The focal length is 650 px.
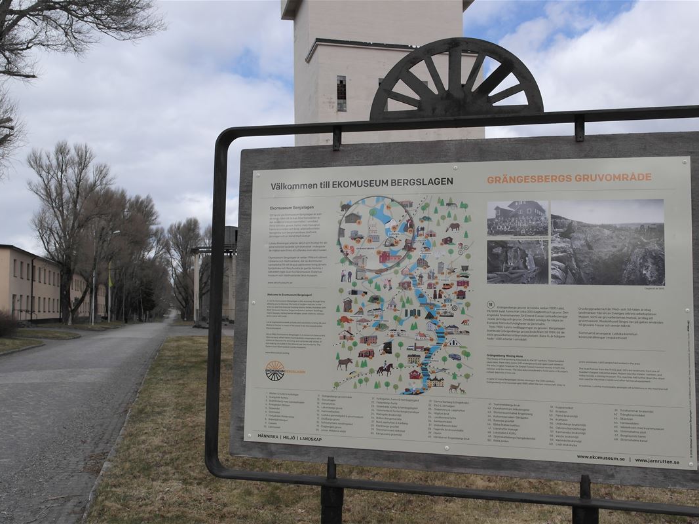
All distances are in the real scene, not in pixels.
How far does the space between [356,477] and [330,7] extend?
29942mm

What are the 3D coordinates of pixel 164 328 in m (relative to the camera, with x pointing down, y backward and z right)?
(5.82, -56.83, -16.24)

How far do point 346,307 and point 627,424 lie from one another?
1401mm

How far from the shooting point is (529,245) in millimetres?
3116

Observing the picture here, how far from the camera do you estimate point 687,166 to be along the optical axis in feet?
10.1

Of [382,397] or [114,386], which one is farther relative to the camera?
[114,386]

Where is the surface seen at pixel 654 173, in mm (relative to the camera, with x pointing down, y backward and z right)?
(-413, -3089, 1427)

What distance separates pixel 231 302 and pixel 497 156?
5948 centimetres

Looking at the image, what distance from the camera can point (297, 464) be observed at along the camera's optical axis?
20.9 feet

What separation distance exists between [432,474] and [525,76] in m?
3.86

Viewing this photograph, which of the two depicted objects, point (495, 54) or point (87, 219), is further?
point (87, 219)

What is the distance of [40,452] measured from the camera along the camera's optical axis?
7.62 metres

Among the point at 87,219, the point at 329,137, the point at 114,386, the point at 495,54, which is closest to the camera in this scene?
the point at 495,54

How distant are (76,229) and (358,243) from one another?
180 feet

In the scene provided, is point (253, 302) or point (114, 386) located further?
point (114, 386)

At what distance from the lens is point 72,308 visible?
61.2 meters

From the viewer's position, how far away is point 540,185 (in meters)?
3.15

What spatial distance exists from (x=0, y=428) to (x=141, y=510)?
5243 mm

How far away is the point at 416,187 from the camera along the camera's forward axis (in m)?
3.28

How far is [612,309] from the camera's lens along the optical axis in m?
3.02

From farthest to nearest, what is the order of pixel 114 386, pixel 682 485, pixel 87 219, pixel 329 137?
pixel 87 219, pixel 329 137, pixel 114 386, pixel 682 485

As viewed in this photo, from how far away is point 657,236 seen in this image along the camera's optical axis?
3048mm

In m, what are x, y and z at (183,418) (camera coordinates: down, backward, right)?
(2.14, -8.88, -2.27)
